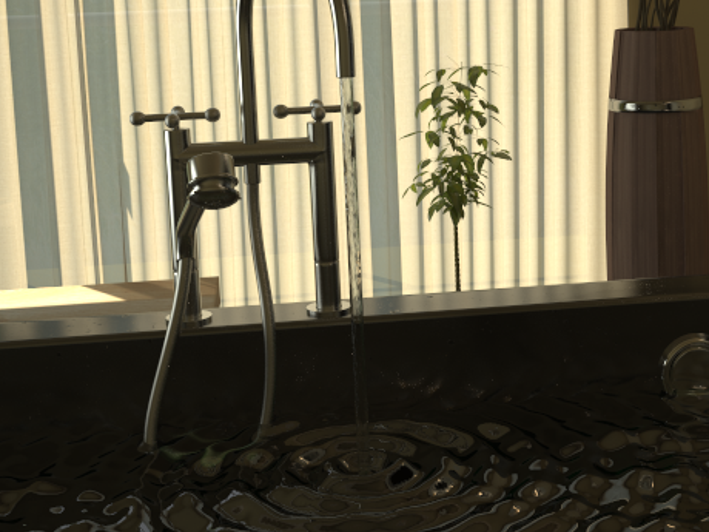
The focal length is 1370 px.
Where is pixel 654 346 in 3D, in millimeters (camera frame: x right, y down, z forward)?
(359, 96, 1628)

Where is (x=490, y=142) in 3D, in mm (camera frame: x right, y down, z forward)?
(378, -341, 3763)

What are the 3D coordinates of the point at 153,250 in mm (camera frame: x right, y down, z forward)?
(-541, -45, 3768)

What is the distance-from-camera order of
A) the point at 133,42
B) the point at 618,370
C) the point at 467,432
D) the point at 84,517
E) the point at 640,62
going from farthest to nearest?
the point at 133,42
the point at 640,62
the point at 618,370
the point at 467,432
the point at 84,517

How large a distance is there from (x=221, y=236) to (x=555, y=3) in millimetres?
1119

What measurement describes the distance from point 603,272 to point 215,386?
2.43 metres

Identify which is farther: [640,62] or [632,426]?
[640,62]

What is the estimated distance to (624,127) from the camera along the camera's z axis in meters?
3.06

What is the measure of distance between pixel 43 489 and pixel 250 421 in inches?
10.4

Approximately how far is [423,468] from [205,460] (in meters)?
0.23

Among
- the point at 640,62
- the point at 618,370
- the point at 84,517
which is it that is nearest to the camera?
the point at 84,517

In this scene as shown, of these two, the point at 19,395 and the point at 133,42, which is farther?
the point at 133,42

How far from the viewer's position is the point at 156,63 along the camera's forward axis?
3.68 metres

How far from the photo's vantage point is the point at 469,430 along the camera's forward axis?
1548mm

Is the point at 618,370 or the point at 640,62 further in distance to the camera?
the point at 640,62

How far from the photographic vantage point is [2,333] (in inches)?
63.7

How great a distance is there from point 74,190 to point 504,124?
1.18 meters

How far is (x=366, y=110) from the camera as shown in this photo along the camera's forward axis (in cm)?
373

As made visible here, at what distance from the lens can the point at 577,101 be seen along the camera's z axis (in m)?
3.74

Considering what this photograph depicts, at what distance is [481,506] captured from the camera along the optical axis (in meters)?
1.34

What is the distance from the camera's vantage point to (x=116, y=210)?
148 inches

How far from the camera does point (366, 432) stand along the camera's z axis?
4.72 ft

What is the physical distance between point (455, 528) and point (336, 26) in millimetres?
494
